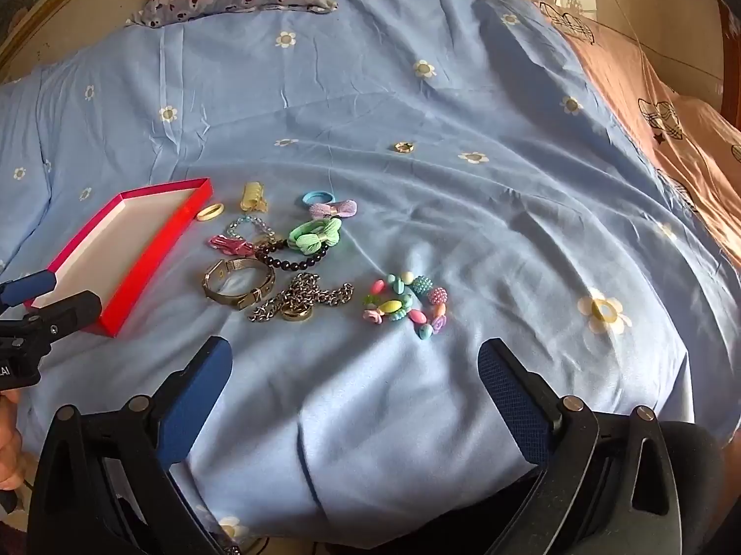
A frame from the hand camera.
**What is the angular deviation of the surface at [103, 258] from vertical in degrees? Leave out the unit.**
88

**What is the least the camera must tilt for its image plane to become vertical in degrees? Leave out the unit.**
44

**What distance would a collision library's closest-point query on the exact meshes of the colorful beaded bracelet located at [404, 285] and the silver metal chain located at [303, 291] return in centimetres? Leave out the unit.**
1.4

